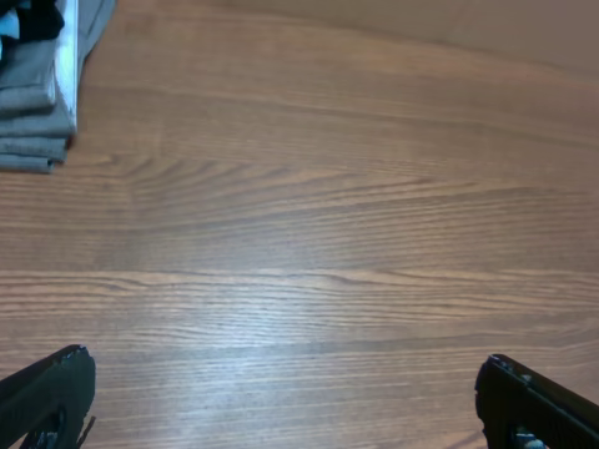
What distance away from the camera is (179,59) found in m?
0.474

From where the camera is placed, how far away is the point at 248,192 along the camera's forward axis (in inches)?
16.84

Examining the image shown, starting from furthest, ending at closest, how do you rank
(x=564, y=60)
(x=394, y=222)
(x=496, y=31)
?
(x=564, y=60) > (x=496, y=31) > (x=394, y=222)

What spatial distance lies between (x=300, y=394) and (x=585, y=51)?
73.5 centimetres

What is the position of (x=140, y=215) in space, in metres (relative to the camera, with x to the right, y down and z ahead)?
(-0.152, -0.009, 0.383)

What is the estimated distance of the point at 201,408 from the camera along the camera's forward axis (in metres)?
0.331

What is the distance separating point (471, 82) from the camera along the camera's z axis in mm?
621

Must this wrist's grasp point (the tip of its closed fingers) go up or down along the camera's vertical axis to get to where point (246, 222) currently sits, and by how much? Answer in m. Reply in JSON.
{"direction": "up", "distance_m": 0.036}

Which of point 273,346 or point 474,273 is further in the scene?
point 474,273

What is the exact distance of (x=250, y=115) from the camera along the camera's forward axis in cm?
47.1

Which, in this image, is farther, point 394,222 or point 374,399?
point 394,222

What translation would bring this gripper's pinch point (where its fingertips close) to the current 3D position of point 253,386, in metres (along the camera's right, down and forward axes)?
(-0.036, 0.107, 0.256)

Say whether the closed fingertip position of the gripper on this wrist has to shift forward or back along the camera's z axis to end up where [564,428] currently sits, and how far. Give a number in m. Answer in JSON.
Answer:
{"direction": "back", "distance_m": 0.027}

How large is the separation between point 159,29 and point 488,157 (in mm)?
460

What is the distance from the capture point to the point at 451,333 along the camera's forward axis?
1.415 ft

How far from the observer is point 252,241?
40.7 centimetres

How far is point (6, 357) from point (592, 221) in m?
0.698

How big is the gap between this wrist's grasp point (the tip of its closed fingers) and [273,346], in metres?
0.286

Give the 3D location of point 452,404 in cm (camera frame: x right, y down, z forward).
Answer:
(15.0, 17.7, 39.9)

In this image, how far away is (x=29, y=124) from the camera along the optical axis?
13.52 inches

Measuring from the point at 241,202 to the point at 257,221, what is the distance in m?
0.026

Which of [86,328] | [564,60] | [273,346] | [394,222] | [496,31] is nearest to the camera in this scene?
[86,328]

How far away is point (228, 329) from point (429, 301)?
0.218 meters

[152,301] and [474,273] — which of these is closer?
[152,301]

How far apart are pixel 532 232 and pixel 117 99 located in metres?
0.525

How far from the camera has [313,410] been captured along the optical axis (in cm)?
35.7

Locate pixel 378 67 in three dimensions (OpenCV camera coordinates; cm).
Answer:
(11.1, -22.0, 57.2)
